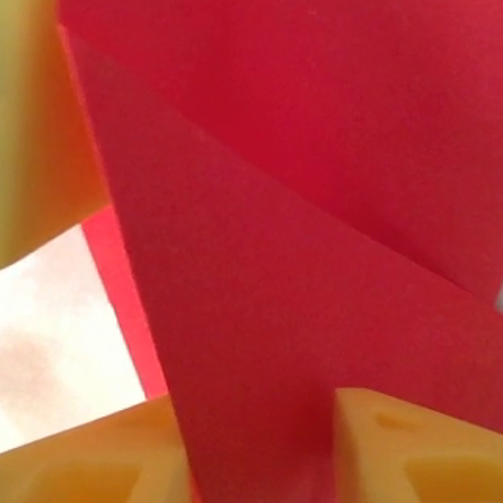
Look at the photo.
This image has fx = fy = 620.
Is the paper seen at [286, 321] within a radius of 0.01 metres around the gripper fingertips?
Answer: no
